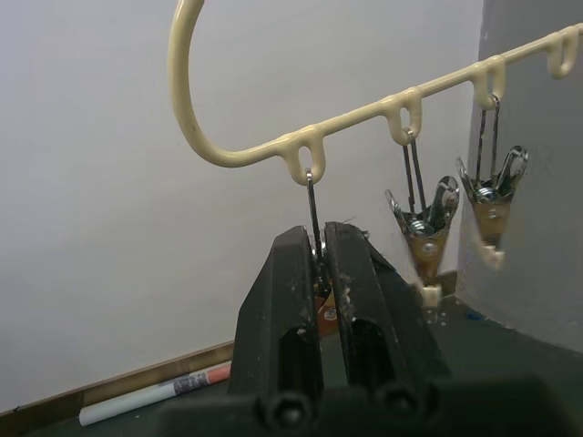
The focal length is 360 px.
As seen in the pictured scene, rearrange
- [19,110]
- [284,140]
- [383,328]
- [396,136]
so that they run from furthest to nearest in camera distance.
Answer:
[19,110]
[396,136]
[284,140]
[383,328]

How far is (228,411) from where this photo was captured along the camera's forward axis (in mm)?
52

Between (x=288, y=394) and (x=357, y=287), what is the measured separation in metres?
0.026

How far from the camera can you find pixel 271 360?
0.063 meters

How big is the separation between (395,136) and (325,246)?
0.081 m

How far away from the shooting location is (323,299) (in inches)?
3.72

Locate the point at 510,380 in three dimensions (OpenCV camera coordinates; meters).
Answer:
(0.030, 0.023, 0.049)

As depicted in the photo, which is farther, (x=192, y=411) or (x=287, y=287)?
(x=287, y=287)

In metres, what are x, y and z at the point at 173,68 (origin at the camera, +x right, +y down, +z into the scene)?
(-0.030, -0.036, 0.087)

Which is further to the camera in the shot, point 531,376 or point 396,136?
point 396,136

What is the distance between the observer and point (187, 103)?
0.093 meters

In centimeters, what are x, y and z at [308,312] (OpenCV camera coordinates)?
(0.2, 1.8, 6.8)

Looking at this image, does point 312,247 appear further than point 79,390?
No

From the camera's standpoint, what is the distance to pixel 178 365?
862 mm

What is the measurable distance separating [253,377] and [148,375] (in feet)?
3.046

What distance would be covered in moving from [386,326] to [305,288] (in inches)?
0.70

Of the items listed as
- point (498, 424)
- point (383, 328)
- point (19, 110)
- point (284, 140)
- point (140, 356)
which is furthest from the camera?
point (140, 356)

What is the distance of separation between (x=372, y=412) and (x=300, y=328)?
0.78 inches

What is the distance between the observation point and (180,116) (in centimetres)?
9.4

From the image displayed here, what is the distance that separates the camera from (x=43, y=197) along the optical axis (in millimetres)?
657

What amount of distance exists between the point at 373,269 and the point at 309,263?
0.049 feet

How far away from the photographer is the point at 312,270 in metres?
0.084

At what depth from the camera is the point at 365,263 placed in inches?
3.09
